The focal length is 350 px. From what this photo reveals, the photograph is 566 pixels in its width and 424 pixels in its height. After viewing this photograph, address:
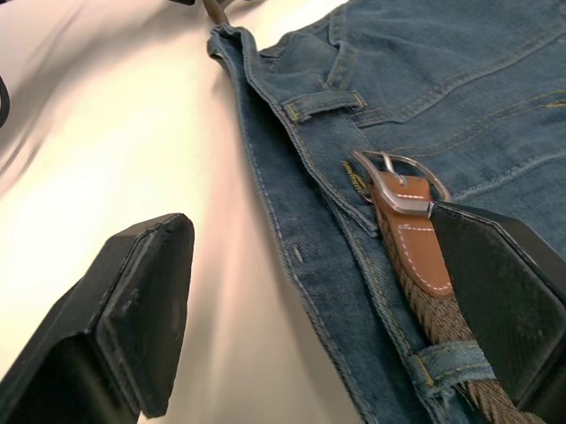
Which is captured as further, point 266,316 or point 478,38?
point 478,38

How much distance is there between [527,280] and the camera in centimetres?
6.2

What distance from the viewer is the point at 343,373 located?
0.392 feet

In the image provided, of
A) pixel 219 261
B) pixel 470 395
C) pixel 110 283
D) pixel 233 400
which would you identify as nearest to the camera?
pixel 110 283

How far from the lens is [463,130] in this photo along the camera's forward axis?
19.6cm

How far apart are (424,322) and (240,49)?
0.189 meters

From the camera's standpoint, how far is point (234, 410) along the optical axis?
137mm

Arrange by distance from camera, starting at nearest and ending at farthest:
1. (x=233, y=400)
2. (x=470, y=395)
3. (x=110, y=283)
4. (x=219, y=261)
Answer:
(x=110, y=283), (x=470, y=395), (x=233, y=400), (x=219, y=261)

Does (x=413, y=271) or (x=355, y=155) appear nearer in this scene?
(x=413, y=271)

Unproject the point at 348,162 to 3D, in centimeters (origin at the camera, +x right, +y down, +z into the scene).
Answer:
(3.4, -2.2, 17.4)

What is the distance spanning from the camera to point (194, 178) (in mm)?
225

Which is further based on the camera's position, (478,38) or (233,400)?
(478,38)

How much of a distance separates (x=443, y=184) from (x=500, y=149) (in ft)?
0.133

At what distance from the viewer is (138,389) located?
61 millimetres

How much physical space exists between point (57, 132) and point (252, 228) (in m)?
0.219

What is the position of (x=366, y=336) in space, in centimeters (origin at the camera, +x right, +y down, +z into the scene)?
(3.2, 4.8, 12.8)

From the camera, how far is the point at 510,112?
0.197 m

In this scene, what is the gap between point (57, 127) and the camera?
30.4cm

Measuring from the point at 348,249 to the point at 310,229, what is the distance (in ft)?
0.062

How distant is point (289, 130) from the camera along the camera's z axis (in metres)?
0.172

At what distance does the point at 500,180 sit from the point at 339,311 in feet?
0.351

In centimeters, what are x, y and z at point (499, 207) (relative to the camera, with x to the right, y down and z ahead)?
(10.2, 0.0, 16.0)

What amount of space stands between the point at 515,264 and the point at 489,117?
0.165 metres
